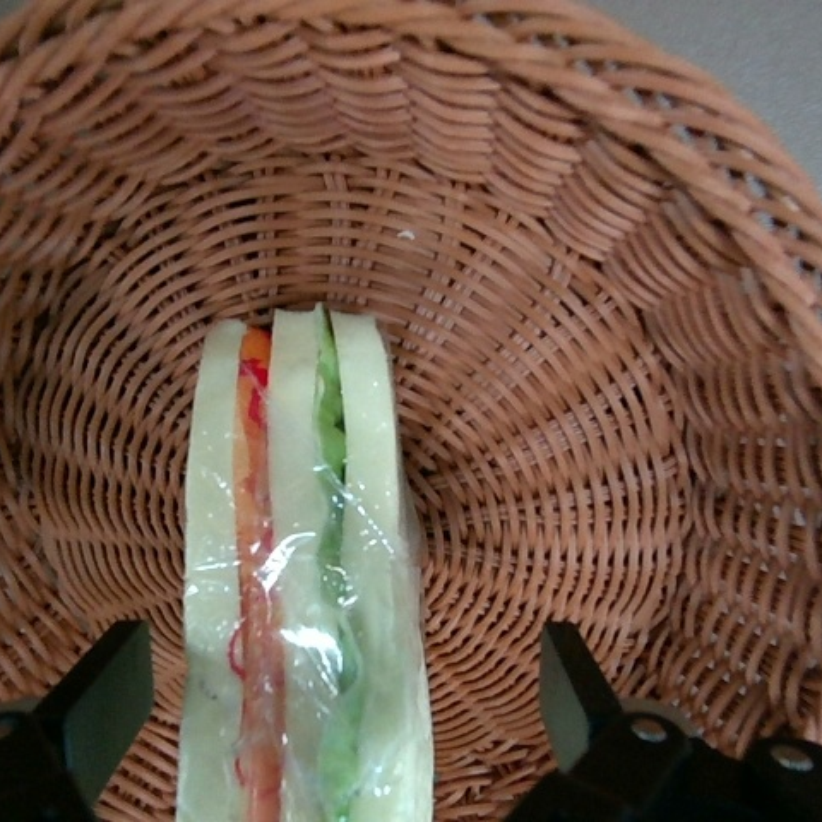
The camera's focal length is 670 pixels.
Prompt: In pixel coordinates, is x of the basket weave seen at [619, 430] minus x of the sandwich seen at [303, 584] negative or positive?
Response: positive

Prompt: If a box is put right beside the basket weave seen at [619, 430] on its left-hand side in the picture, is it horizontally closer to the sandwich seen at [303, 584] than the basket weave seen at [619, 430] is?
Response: yes

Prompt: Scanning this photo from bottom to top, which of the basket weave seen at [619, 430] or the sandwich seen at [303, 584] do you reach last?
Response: the basket weave

